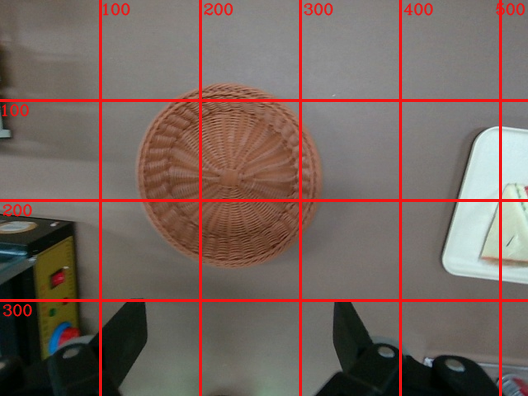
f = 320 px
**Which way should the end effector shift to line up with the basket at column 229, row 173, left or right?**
Left.

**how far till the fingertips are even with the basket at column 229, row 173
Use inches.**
15.3 in along the approach axis.

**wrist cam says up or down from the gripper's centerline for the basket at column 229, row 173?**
That's a move up.

